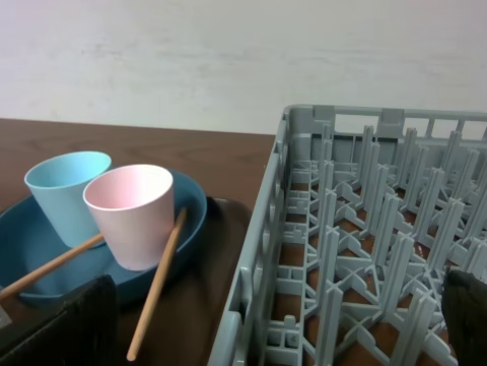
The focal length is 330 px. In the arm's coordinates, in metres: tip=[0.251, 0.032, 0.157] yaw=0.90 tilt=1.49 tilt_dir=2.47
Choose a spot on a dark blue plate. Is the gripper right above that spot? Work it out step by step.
Dark blue plate: at (19, 244)
Going straight down, the gripper lands: below the image
Error right in the image ≈ -0.252 m
Error up in the image ≈ 0.183 m
Image right, in the arm's axes = (cos(yaw), sin(yaw)) = (cos(0.90), sin(0.90)) = (0.622, 0.783)
Image up, in the arm's axes = (-sin(yaw), cos(yaw)) = (-0.783, 0.622)
Move = error right · image right + error up · image up = -0.252 · (0.622, 0.783) + 0.183 · (-0.783, 0.622) = (-0.300, -0.083) m
Goal = tip + move = (0.251, 0.032) + (-0.300, -0.083) = (-0.049, -0.051) m
Length of the move = √((-0.300)² + (-0.083)²) = 0.311 m
Lined up (within 0.02 m)? 0.311 ≥ 0.02, so no
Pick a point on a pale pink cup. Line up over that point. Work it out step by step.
Pale pink cup: at (128, 194)
Going straight down, the gripper lands: below the image
Error right in the image ≈ -0.146 m
Error up in the image ≈ 0.213 m
Image right, in the arm's axes = (cos(yaw), sin(yaw)) = (cos(0.90), sin(0.90)) = (0.622, 0.783)
Image up, in the arm's axes = (-sin(yaw), cos(yaw)) = (-0.783, 0.622)
Move = error right · image right + error up · image up = -0.146 · (0.622, 0.783) + 0.213 · (-0.783, 0.622) = (-0.258, 0.018) m
Goal = tip + move = (0.251, 0.032) + (-0.258, 0.018) = (-0.007, 0.050) m
Length of the move = √((-0.258)² + 0.018²) = 0.259 m
Lined up before moving (within 0.02 m)? 0.259 ≥ 0.02, so no
